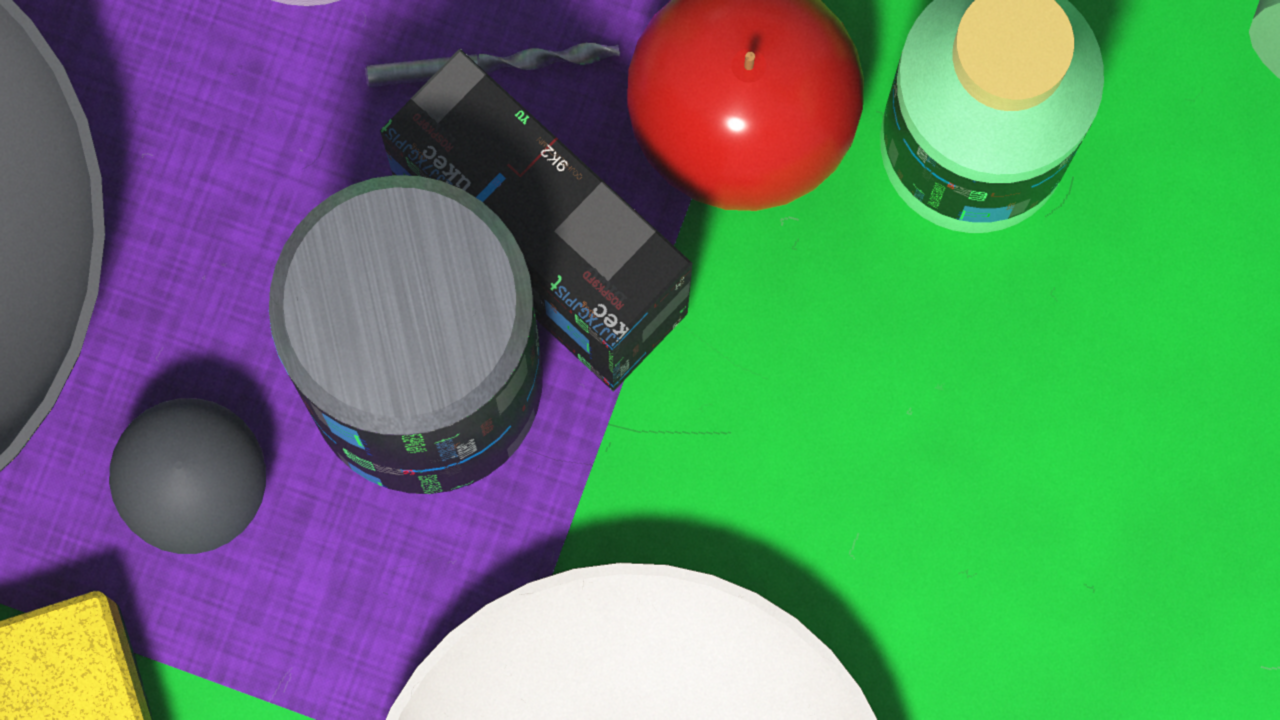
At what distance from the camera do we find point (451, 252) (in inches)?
36.28

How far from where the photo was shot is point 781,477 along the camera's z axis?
1.04 m

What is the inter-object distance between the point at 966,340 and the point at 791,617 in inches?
4.00

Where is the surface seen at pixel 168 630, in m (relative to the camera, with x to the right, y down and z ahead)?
(-0.131, 0.075, 1.028)

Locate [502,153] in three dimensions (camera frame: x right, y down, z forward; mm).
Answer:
(-36, -54, 972)

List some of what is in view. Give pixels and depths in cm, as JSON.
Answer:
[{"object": "ball", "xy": [187, 476], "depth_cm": 99.2}]

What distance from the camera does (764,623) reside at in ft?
3.29

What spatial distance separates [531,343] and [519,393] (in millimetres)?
23

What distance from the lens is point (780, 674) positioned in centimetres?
101.0

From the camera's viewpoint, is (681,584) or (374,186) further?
(681,584)

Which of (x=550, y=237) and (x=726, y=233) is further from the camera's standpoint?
(x=726, y=233)

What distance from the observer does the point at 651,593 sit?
3.304 feet

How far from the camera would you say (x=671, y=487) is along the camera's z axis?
3.402ft

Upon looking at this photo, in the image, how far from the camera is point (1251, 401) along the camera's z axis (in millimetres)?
1042

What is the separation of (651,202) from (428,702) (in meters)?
0.16

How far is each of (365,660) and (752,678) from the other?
0.11m

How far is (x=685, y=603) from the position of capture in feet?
3.31
